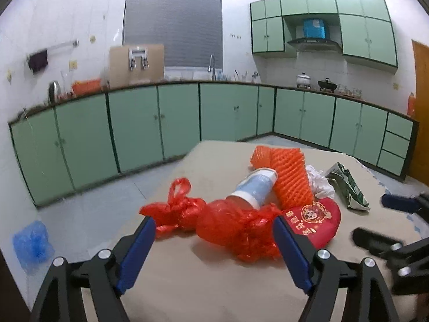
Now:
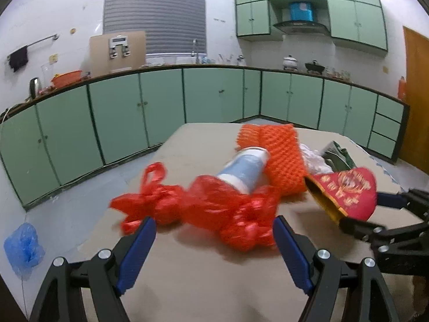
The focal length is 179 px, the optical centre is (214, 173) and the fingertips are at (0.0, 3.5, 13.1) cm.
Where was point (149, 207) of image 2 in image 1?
[176, 215]
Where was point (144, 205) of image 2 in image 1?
[171, 213]
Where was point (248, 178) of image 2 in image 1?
[259, 195]
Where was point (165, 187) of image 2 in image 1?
[189, 199]
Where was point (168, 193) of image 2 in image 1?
[192, 204]
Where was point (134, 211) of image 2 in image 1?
[162, 218]
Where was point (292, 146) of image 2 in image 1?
[299, 168]
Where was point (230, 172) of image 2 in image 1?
[243, 190]
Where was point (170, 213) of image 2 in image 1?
[192, 221]
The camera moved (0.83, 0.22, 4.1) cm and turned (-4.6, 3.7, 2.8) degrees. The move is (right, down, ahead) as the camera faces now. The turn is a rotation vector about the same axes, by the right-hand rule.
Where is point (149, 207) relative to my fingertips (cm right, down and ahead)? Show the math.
Same point in image 1: (176, 215)
Lens distortion: too large to triangulate
Estimated depth: about 18.6 cm
Right of the camera: about -7.2 cm
Down from the camera: about 3.8 cm
Offset = (right, down, depth) - fingertips = (-7.2, 3.8, 18.6) - (0.0, 3.5, 13.1) = (-7.2, 0.3, 5.5) cm
Between the fingers? no
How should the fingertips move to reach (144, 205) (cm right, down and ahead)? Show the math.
Same point in image 1: (171, 213)
Lens distortion: too large to triangulate
Estimated depth: about 18.5 cm
Right of the camera: about -7.8 cm
Down from the camera: about 3.5 cm
Offset = (right, down, depth) - fingertips = (-7.8, 3.5, 18.5) - (0.0, 3.5, 13.1) = (-7.8, 0.0, 5.4) cm
Between the fingers? no
